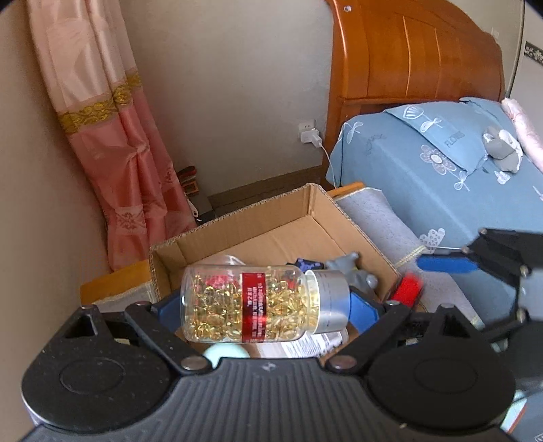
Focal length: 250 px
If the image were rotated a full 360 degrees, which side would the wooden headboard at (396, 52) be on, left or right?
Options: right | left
right
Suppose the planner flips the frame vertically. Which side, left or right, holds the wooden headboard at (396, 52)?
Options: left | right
right
